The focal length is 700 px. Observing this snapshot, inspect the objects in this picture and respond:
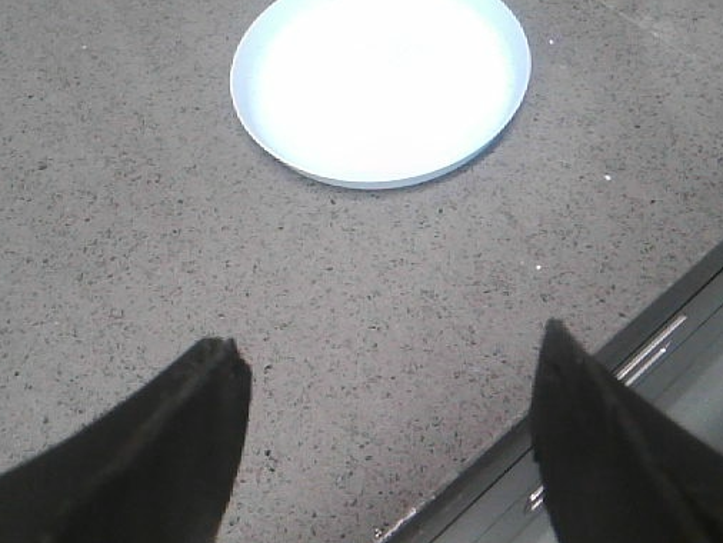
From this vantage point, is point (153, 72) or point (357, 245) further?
point (153, 72)

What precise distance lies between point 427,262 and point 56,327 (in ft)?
0.642

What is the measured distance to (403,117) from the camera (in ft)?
1.366

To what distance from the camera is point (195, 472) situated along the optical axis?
0.099 meters

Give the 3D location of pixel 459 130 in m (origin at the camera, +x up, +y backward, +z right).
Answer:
(0.083, -0.406, 0.058)

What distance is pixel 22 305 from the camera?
0.383 m

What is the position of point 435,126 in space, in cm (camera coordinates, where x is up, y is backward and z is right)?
(8.6, -41.0, 4.4)

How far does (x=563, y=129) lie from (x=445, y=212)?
0.298ft

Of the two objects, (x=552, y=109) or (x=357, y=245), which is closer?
(x=357, y=245)

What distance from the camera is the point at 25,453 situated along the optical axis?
34.3cm

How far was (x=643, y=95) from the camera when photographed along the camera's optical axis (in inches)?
16.17

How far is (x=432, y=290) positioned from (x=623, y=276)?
0.098 metres

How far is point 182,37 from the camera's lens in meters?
0.477

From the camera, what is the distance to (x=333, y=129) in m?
0.418

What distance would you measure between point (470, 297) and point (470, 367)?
0.123ft

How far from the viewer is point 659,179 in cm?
38.0

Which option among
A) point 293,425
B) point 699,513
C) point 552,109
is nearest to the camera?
point 699,513

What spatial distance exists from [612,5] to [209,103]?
0.891ft

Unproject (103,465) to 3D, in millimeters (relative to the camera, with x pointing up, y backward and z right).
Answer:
(-21, -80, -28)

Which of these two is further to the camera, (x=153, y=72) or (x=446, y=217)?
(x=153, y=72)

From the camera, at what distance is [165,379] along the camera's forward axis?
0.101 metres

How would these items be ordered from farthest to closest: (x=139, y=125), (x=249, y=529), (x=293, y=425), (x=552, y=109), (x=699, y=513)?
(x=139, y=125) → (x=552, y=109) → (x=293, y=425) → (x=249, y=529) → (x=699, y=513)

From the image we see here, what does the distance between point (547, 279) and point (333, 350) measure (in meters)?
0.115
